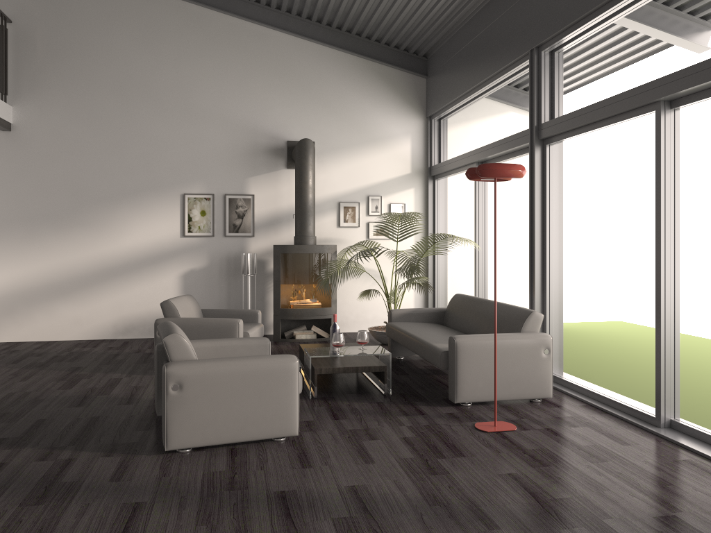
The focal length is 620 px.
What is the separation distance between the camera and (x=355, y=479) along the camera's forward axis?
3282 millimetres

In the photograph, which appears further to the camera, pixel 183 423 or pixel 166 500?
pixel 183 423

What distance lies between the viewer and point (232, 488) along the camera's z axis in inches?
125

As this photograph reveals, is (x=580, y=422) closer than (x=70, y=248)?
Yes

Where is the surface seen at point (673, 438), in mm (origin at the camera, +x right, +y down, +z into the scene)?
(2015, 1246, 3903)

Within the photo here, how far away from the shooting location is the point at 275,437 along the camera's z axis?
3873 millimetres

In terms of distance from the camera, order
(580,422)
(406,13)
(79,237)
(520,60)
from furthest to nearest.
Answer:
(79,237) > (406,13) > (520,60) > (580,422)

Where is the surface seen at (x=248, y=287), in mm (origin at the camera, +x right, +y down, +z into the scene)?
(-1392, 584, 7984)

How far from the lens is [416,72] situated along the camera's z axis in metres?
8.86

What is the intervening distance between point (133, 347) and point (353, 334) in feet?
9.30

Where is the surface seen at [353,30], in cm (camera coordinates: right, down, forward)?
(-3, -292, 848)

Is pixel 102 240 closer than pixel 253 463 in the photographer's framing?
No

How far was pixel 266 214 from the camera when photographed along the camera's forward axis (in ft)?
27.7

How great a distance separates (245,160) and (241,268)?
1.50 m

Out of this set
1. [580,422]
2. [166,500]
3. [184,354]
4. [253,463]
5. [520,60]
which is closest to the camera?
[166,500]

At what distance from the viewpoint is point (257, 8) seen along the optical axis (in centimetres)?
842

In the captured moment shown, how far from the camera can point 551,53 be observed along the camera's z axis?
5713 millimetres

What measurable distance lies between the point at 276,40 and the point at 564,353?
5.53 metres

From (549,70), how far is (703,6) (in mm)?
1651

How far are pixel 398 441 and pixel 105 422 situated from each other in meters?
2.08

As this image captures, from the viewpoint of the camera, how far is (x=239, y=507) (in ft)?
9.64

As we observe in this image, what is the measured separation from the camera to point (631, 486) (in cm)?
320

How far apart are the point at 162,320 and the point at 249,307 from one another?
7.37 feet
